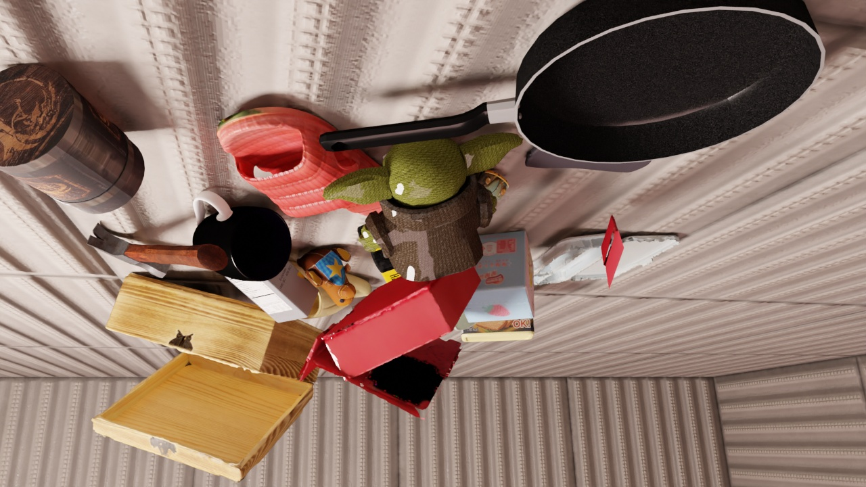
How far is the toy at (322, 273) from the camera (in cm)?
89.1
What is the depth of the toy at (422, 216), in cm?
58.1
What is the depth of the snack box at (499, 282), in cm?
83.7
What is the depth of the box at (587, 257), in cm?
93.1
